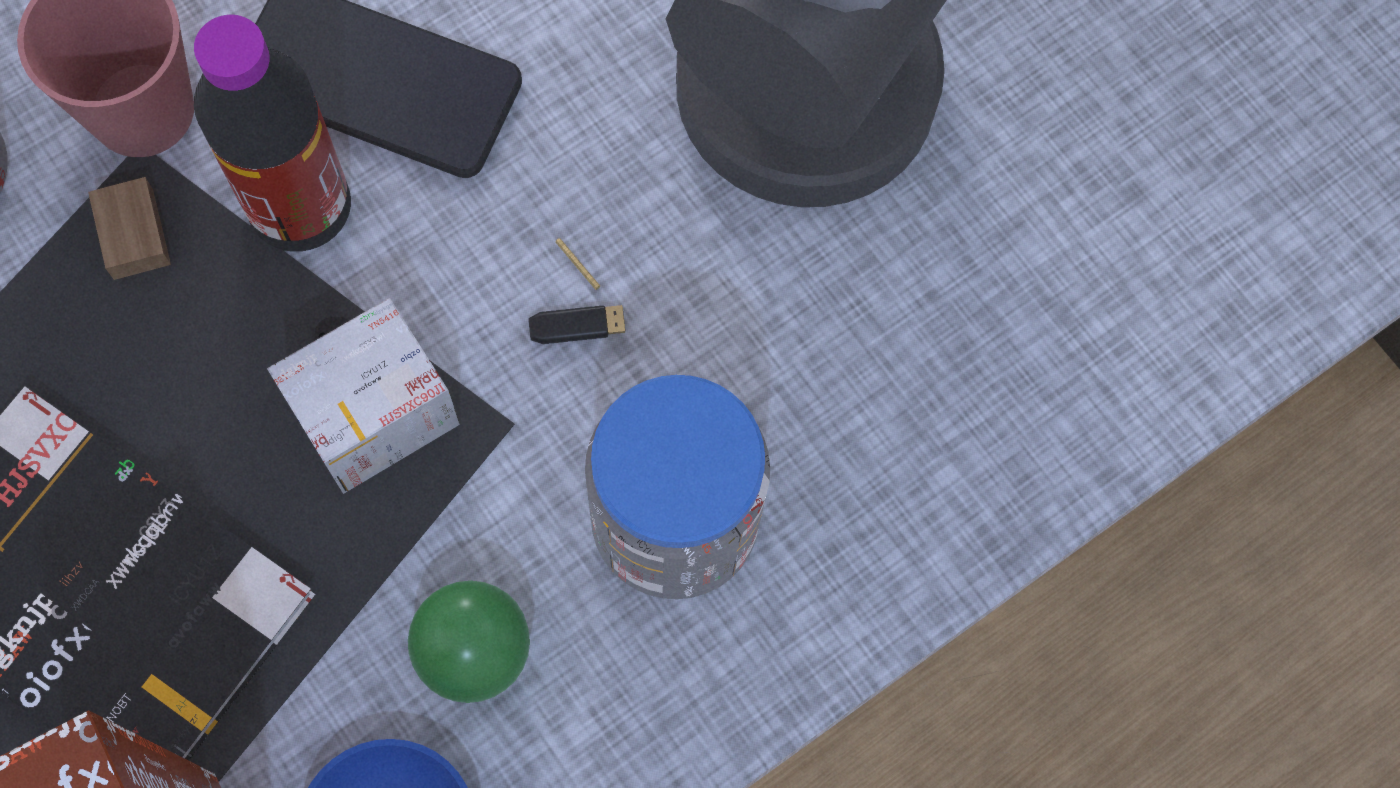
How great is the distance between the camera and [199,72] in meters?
1.01

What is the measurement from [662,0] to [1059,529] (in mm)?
353

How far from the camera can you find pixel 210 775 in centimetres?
88.2

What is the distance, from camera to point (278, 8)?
101.0cm

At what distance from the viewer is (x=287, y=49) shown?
1003 millimetres

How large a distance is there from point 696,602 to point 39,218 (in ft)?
1.29

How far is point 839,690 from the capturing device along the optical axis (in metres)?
0.92

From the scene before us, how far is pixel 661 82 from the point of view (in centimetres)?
101.2

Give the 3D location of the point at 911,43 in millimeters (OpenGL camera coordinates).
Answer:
(99, 164, -892)

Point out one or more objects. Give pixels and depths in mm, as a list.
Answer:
- box (366, 395): 893 mm
- block (129, 228): 961 mm

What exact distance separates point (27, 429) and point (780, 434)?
37.0 cm

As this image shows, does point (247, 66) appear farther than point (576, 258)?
No

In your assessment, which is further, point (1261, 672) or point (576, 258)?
point (1261, 672)

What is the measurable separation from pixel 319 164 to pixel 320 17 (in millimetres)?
136

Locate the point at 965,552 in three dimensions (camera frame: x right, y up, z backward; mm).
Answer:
(131, -78, -939)

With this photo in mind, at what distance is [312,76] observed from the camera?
39.32 inches

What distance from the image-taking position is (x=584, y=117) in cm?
100.5

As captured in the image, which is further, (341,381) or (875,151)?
(875,151)
